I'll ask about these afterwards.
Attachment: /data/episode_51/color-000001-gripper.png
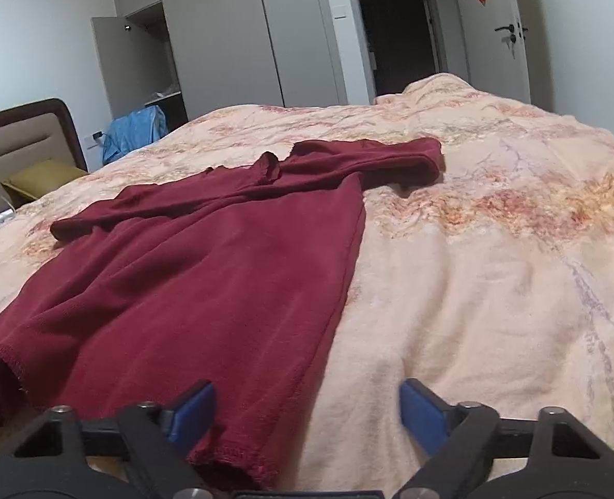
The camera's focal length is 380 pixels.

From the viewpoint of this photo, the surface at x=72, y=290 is 28 cm away.
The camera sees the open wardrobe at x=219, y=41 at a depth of 274 cm.
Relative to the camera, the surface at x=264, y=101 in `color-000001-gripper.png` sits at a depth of 291 cm.
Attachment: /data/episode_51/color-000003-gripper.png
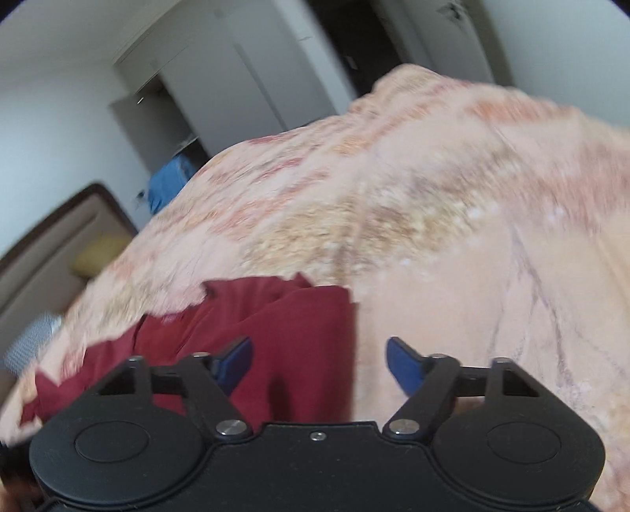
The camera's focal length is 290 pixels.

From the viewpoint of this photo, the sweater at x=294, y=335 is 19 cm away.
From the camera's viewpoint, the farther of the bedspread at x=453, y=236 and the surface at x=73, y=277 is the surface at x=73, y=277.
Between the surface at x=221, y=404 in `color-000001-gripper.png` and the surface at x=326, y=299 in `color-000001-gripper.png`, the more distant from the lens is the surface at x=326, y=299 in `color-000001-gripper.png`.
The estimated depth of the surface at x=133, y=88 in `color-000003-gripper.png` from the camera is 224 cm.
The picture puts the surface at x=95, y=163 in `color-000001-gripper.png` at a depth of 254 cm.
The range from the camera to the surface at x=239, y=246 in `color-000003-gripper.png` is 42 cm.
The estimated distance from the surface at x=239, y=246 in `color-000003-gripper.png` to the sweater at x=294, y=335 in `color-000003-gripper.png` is 26 cm.
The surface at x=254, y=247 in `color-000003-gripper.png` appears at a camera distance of 38 cm.
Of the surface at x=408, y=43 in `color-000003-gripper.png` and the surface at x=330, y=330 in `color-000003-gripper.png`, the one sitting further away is the surface at x=408, y=43 in `color-000003-gripper.png`.
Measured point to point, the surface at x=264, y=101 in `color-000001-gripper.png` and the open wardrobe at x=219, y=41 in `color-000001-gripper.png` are 64 cm apart.
